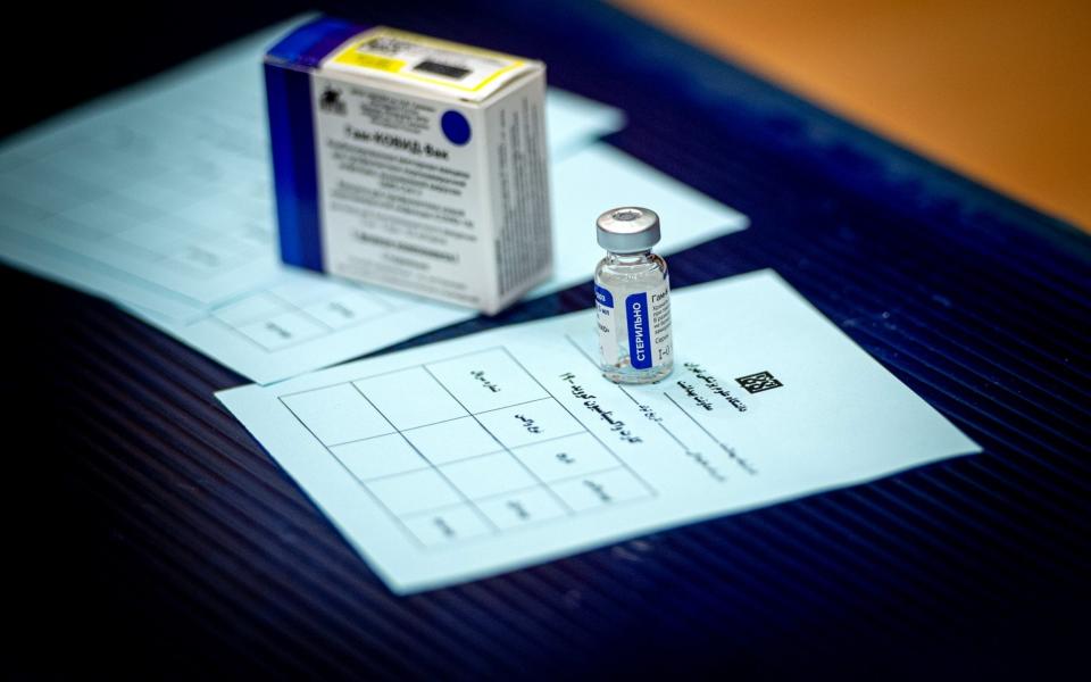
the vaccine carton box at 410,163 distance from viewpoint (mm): 477
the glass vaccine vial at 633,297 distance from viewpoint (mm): 440
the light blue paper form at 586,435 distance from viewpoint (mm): 432
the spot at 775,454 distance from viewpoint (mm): 423
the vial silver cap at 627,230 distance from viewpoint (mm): 436
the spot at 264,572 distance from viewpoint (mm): 399
